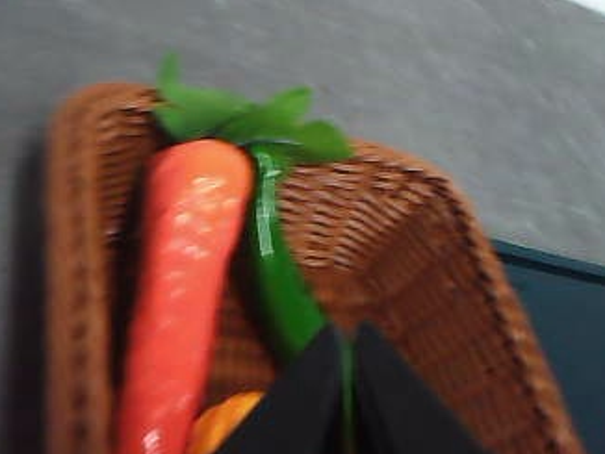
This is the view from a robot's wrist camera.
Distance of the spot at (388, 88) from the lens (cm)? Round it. Around 57 cm.
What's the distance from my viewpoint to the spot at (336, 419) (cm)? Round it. Estimated at 10 cm.
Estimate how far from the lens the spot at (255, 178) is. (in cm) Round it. That's 35 cm.
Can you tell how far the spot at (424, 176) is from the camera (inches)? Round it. I'd estimate 16 in.
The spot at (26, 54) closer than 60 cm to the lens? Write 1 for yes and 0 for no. 1
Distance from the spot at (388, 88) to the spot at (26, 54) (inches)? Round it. Close to 10 in.
